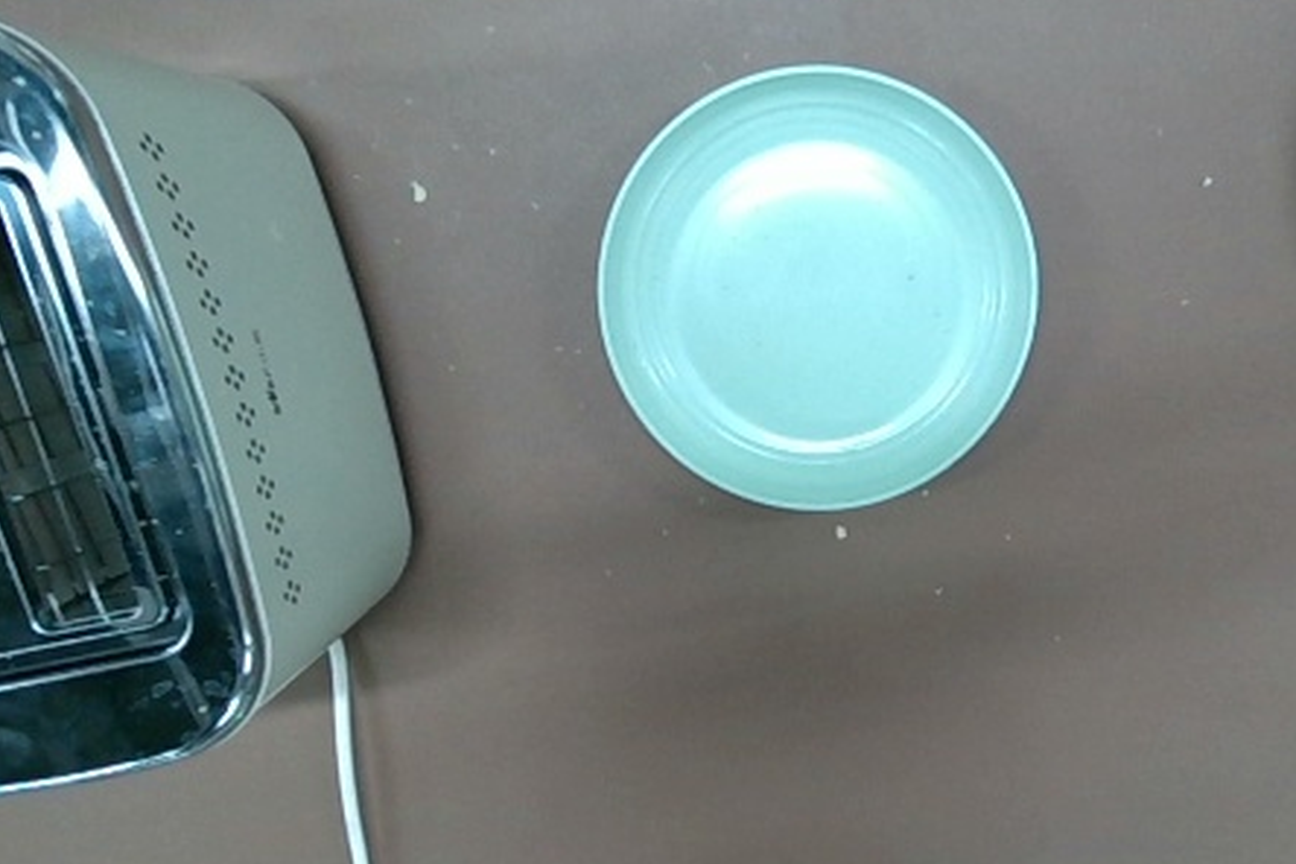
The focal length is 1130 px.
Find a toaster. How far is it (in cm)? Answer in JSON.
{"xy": [121, 302], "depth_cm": 34.8}
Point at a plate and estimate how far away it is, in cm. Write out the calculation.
Position in the image: (821, 264)
Opposite edges: (818, 68), (818, 509)
Apparent size = 509 - 68 = 441 px
Actual size: about 19.8 cm
Distance from the camera = focal length * actual size / apparent size = 1130 * 19.8 / 441 = 50.7 cm
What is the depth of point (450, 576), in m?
0.559
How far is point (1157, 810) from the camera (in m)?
0.599
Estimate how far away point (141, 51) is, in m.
0.500
